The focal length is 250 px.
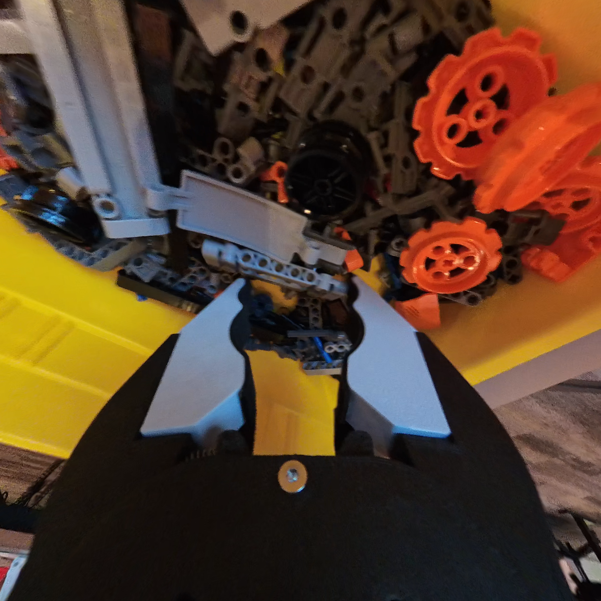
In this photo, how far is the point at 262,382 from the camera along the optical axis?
0.168 m

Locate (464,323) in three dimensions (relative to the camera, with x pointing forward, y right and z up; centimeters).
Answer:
(14.4, 9.3, -1.3)

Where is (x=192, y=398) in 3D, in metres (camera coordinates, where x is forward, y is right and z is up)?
(0.069, -0.030, -0.027)

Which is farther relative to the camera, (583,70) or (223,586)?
(583,70)

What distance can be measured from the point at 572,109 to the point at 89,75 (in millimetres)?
142

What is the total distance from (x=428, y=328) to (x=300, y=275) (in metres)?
0.090

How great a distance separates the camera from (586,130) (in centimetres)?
7.5

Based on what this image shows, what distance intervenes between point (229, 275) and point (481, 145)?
0.128 m

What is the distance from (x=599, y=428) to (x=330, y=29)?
2.415 meters

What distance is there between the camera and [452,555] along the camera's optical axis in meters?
0.041

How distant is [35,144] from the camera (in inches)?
3.79

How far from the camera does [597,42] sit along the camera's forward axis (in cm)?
6.5

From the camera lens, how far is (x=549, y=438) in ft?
5.271

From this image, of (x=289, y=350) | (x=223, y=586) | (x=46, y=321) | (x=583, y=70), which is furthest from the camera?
(x=289, y=350)

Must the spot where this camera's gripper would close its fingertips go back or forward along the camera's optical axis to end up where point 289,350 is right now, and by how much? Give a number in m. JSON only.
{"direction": "forward", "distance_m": 0.033}

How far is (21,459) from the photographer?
2.161 meters

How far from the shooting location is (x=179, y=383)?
0.074 meters

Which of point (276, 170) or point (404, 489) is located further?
point (276, 170)

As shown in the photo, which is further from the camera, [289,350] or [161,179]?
[289,350]

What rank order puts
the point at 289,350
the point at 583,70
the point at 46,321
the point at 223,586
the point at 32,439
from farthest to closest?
the point at 289,350, the point at 46,321, the point at 32,439, the point at 583,70, the point at 223,586

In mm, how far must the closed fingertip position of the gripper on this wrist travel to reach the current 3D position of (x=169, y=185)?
80

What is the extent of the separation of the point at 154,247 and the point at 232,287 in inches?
2.08

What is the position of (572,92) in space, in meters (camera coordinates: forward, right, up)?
(0.069, 0.075, 0.057)

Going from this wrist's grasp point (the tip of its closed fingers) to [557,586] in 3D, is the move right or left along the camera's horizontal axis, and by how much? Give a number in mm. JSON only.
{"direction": "right", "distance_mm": 42}

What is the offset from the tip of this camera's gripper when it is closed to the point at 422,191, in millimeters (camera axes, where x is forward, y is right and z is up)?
(-51, 50, 30)

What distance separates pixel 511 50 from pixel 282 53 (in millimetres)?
69

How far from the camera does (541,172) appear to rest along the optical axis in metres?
0.087
